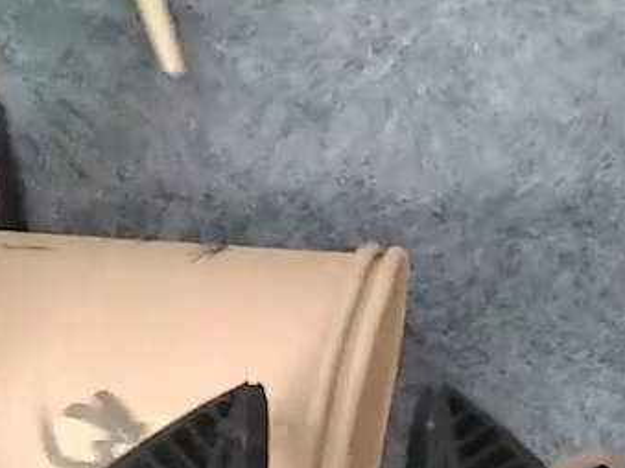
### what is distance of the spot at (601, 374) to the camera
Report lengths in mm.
185 mm.

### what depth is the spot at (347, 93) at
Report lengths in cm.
17.9 cm.

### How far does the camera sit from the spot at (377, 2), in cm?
17.4 cm.

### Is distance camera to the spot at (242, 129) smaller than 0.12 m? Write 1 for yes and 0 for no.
0

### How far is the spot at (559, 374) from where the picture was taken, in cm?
18.6 cm.

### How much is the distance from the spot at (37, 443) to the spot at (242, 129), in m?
0.080 m.

